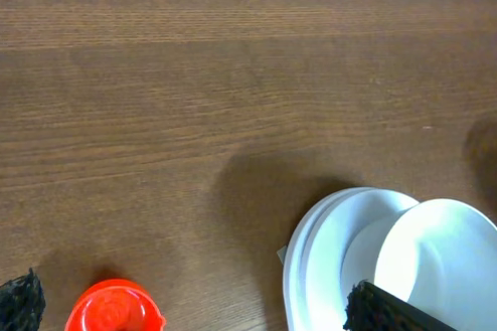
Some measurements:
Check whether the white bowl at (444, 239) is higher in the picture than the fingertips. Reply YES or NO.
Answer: YES
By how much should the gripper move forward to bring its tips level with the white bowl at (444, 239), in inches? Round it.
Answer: approx. 5 inches
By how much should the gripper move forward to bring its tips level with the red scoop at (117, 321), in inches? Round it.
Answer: approx. 3 inches
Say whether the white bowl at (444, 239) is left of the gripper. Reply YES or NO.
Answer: NO
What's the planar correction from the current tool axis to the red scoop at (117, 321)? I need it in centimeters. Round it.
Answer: 6 centimeters left and 11 centimeters down
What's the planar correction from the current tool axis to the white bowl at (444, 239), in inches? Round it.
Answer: 7 inches right and 3 inches down
